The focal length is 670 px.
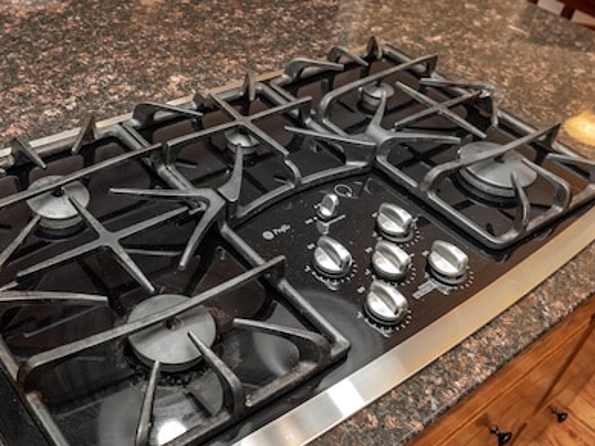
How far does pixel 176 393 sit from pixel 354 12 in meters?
0.91

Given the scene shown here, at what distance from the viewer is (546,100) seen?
3.70ft

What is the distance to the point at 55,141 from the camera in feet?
2.72

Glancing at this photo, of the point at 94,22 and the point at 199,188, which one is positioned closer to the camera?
the point at 199,188

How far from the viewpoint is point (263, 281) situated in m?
0.68

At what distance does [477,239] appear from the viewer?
0.80 m

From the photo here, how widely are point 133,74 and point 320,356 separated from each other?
59 centimetres

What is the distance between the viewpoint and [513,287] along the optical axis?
76 centimetres

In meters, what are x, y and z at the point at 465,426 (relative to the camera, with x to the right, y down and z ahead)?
(0.22, 0.27, 0.87)

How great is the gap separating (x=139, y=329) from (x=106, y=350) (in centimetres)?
6

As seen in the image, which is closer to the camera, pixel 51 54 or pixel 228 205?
pixel 228 205

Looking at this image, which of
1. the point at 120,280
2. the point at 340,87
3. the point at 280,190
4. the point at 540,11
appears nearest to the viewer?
the point at 120,280

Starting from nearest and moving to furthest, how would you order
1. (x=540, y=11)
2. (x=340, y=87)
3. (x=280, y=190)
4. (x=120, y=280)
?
(x=120, y=280) < (x=280, y=190) < (x=340, y=87) < (x=540, y=11)

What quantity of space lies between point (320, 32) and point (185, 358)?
77 cm

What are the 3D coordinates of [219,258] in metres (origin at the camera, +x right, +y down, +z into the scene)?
(-0.08, 0.04, 0.70)

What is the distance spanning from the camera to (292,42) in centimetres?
114

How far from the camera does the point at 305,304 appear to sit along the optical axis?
65 centimetres

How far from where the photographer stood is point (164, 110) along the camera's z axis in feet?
2.81

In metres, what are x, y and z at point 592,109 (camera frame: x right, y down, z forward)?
(0.49, -0.19, 1.12)

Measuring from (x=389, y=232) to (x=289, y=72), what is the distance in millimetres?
351

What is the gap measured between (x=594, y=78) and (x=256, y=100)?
0.64m

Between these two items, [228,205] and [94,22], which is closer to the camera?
[228,205]

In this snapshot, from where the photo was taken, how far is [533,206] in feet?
2.86
